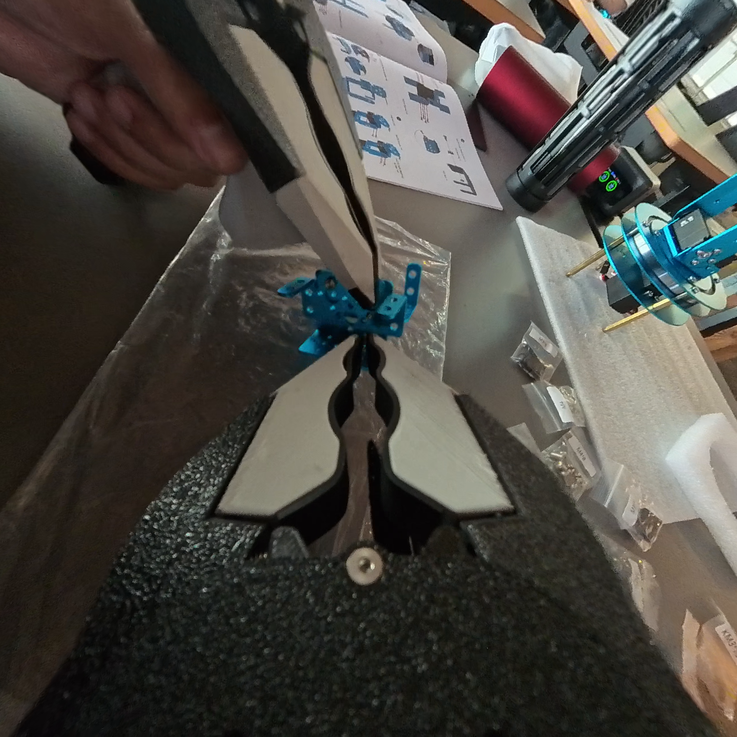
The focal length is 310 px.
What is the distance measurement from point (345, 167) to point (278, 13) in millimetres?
51

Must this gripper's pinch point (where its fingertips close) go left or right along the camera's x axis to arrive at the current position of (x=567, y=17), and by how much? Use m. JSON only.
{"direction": "right", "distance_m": 1.190}

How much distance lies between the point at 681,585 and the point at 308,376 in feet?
1.056

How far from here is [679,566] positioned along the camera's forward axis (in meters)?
0.236

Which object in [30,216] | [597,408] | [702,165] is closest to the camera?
[30,216]

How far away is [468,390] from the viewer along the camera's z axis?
0.220 metres

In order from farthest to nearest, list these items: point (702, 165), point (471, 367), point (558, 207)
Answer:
point (702, 165), point (558, 207), point (471, 367)

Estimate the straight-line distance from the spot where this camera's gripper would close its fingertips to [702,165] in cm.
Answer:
170.0

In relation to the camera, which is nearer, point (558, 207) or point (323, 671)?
point (323, 671)

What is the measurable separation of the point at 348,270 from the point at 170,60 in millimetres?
85

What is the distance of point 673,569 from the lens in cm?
23.2

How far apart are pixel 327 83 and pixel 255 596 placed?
179mm

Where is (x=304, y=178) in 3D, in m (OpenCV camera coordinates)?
(-0.022, -0.066, 0.108)

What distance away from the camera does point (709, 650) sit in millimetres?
213

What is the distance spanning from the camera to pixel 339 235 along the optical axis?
0.125 metres

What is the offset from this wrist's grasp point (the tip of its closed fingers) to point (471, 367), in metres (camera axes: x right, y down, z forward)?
(0.077, 0.014, 0.078)

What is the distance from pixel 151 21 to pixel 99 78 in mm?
72

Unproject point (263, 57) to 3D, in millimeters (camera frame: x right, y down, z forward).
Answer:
(-33, -99, 99)

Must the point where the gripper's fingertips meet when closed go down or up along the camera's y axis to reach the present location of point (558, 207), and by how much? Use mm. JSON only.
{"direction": "up", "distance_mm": 200}

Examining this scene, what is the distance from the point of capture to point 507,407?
0.229 m

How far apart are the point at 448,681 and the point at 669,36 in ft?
1.420

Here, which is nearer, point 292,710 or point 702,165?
point 292,710

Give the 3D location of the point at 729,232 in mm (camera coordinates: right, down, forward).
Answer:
(279, -105, 239)

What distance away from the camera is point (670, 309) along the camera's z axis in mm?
290

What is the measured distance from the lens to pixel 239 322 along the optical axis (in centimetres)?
17.0

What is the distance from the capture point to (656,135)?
120.5 cm

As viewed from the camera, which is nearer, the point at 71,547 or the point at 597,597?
the point at 597,597
